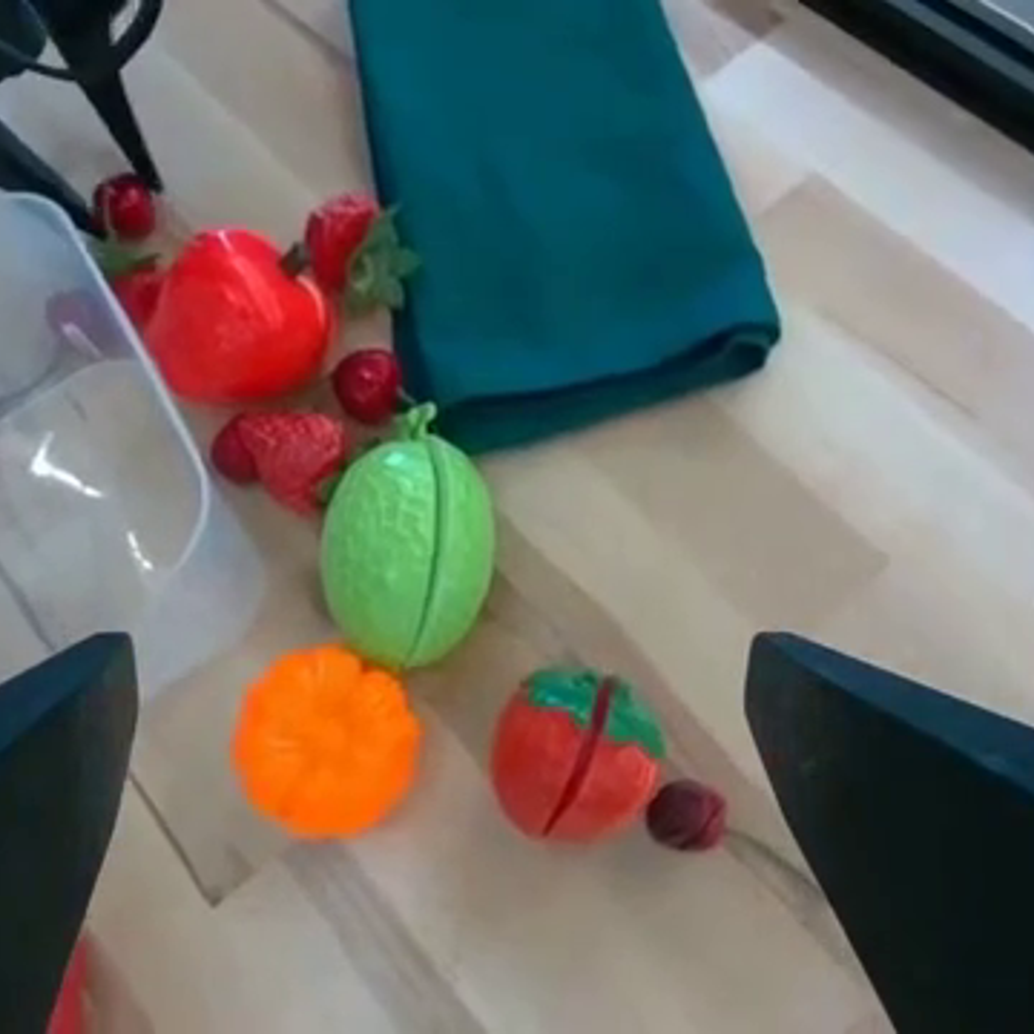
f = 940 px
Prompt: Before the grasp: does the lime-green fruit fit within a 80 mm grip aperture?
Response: Yes

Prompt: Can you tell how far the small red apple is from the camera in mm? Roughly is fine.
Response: I'd say 234 mm.

